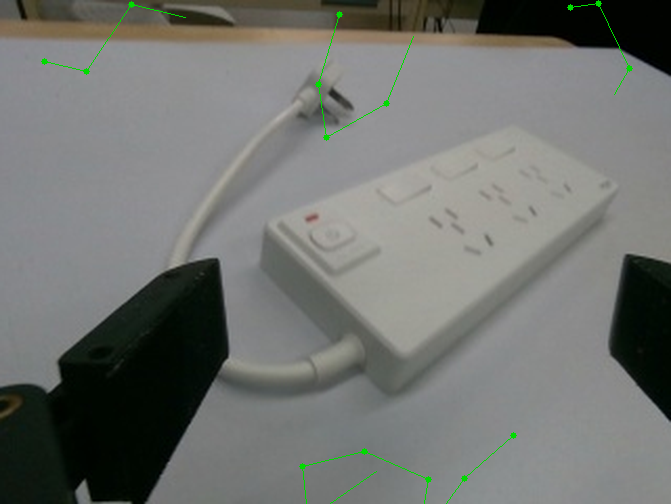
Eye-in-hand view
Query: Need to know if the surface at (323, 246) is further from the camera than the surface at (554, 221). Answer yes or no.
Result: No.
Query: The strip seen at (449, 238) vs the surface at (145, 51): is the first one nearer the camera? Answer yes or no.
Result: Yes.
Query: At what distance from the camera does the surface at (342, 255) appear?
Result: 189mm.
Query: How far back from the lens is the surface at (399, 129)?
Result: 337mm.
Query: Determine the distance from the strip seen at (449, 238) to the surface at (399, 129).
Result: 152mm.
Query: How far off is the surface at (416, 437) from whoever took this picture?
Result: 163mm.
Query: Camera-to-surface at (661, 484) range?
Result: 161mm.
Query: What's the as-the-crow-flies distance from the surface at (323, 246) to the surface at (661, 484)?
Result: 158mm.
